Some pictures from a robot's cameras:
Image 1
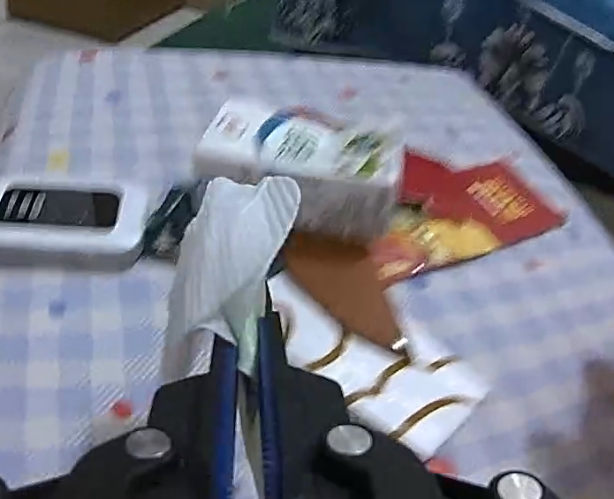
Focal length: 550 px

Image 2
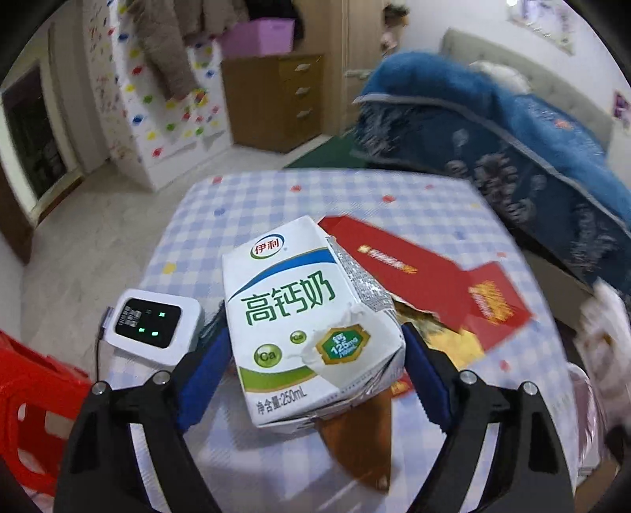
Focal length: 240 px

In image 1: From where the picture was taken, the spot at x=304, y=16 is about 68.1 cm away.
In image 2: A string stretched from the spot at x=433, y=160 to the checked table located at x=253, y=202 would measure 38.2 cm.
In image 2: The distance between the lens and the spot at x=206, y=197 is 29.4 cm.
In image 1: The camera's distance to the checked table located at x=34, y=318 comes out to 24.0 cm.
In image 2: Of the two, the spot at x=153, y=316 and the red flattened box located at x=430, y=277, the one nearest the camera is the spot at x=153, y=316.
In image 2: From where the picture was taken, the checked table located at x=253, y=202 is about 28.0 cm away.
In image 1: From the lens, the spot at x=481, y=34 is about 62.5 cm away.
